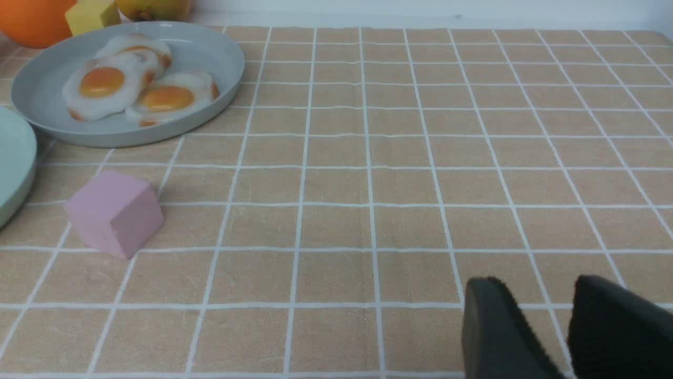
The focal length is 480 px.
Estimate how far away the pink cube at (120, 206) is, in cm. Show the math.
Actual size: about 5.2 cm
Edges: (85, 243), (146, 181)
Apparent size = sqrt((146 - 85)^2 + (243 - 181)^2) = 87 px
Depth = focal length * actual size / apparent size = 480 * 5.2 / 87 = 28.7 cm
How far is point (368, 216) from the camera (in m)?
0.312
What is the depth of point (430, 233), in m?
0.302
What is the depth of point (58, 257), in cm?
28.4
